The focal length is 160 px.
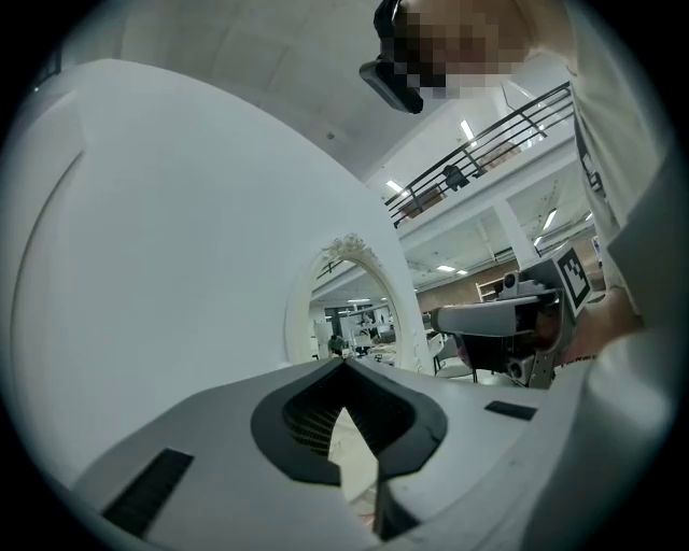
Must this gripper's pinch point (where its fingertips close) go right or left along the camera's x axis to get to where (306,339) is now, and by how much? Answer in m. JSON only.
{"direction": "left", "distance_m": 0.114}

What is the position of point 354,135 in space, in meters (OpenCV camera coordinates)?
(0.211, -3.277, 3.066)

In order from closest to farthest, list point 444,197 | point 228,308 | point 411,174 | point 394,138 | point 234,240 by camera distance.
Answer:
point 228,308
point 234,240
point 444,197
point 394,138
point 411,174

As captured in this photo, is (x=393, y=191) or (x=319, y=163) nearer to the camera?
(x=319, y=163)

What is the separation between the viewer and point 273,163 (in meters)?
0.604

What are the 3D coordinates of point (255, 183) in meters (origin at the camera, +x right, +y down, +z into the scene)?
(-0.337, -0.349, 0.517)

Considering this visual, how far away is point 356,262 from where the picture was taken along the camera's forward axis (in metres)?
0.660

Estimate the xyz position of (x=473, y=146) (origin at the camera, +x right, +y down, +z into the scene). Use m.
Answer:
(2.316, -2.357, 2.020)

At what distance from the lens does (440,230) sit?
246.9 centimetres

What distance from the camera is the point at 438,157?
10.856 ft

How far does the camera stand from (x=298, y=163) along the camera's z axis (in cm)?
70.4

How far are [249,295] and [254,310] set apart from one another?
44mm

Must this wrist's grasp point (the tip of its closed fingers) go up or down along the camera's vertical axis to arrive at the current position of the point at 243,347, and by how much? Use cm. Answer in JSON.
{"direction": "down", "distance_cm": 12.6}

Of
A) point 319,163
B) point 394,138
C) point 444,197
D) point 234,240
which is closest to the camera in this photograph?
point 234,240

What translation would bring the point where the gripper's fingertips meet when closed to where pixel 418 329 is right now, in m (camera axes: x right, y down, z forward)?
(0.374, 0.230, 0.684)

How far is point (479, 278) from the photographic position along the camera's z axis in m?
4.927

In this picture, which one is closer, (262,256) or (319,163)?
(262,256)

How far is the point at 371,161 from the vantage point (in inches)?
140.91

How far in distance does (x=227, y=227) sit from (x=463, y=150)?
3.495m

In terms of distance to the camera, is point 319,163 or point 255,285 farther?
point 319,163

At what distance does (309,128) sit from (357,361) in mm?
4519

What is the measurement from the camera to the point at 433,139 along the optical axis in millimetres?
2881

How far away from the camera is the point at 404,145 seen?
3.107 m

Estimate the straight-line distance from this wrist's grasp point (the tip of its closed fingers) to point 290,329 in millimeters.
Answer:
354

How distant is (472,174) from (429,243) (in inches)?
60.43

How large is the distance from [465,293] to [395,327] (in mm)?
5942

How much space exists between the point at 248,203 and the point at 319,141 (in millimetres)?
4050
